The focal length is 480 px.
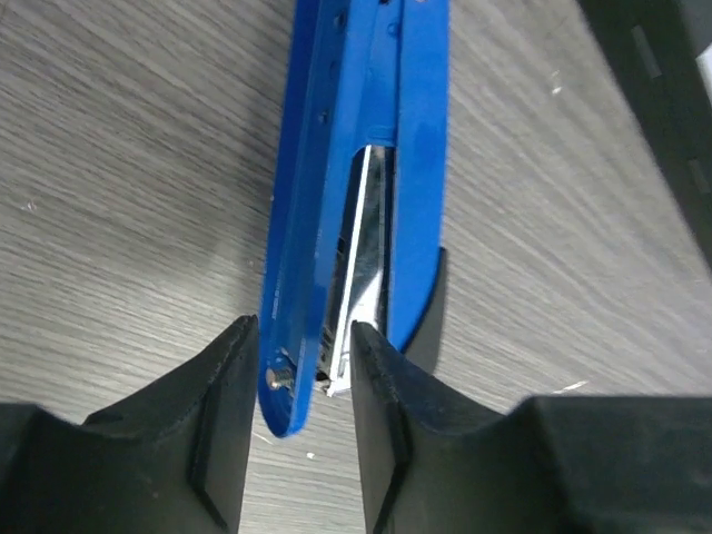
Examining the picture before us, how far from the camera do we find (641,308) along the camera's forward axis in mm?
281

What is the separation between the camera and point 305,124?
13.6cm

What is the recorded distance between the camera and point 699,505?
0.104 ft

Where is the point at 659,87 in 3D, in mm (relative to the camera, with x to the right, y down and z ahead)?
(108, -65, 183)

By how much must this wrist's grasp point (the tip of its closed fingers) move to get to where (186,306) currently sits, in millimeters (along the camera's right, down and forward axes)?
(-43, -5, 15)

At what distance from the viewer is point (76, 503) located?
0.133 ft

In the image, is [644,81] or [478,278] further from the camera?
[478,278]

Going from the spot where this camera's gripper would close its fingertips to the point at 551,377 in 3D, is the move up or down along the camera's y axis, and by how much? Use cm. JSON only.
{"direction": "down", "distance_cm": 4.2}

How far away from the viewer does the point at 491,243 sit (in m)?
0.211

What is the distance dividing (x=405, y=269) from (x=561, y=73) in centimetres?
9.8

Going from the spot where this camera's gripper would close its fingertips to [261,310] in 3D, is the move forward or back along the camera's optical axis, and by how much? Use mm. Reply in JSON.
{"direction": "forward", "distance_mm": 22}

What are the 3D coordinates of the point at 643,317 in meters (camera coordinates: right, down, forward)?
(0.162, 0.029, 0.287)

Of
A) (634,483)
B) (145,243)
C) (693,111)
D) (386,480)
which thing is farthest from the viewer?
(693,111)

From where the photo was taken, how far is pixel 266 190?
0.157 meters

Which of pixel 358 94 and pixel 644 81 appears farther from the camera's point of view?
pixel 644 81

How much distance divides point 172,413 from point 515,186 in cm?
16.9

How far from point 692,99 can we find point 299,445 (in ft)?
0.666

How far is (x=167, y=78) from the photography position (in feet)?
0.427

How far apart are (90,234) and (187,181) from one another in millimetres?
33

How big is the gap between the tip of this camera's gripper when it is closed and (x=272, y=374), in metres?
0.028

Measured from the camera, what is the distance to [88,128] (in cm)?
12.7

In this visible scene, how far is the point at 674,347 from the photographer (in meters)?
0.316

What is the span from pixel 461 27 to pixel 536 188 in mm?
77

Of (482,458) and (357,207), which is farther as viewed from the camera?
(357,207)

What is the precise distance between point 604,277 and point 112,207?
0.756 ft

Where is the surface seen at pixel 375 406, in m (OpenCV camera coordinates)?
(0.004, 0.027, 0.094)

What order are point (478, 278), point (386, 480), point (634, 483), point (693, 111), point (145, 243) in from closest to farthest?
point (634, 483)
point (386, 480)
point (145, 243)
point (693, 111)
point (478, 278)
